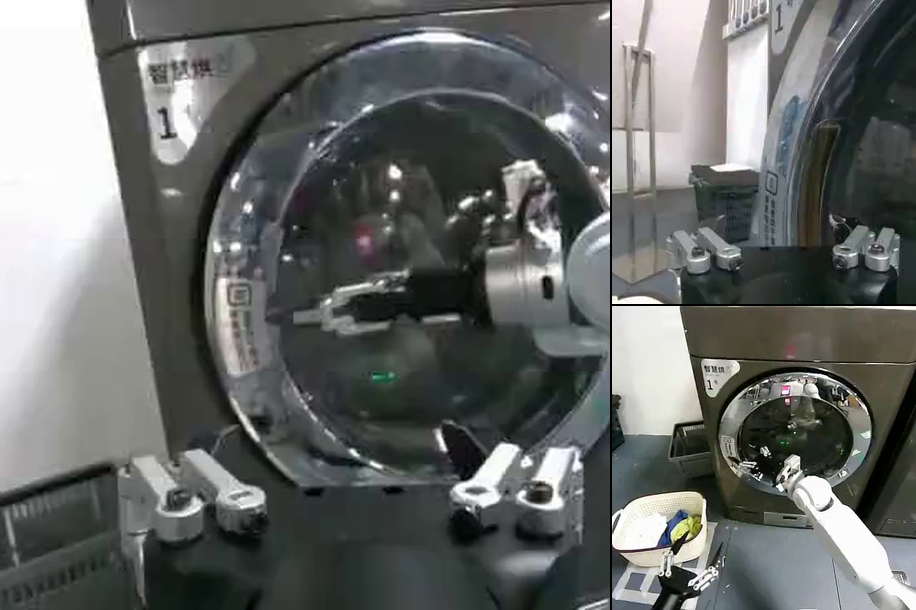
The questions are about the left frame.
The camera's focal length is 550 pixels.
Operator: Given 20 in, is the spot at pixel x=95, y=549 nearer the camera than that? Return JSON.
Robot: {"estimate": false}
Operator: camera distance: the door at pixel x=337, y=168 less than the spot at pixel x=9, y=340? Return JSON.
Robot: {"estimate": true}
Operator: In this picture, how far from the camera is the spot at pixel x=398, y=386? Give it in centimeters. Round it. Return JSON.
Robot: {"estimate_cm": 65}
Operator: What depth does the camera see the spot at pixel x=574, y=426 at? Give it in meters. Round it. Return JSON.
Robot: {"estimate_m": 0.63}
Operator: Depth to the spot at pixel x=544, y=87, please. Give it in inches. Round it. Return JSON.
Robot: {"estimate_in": 24}
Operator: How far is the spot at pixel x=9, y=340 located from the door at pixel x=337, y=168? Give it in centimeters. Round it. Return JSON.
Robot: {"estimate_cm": 102}
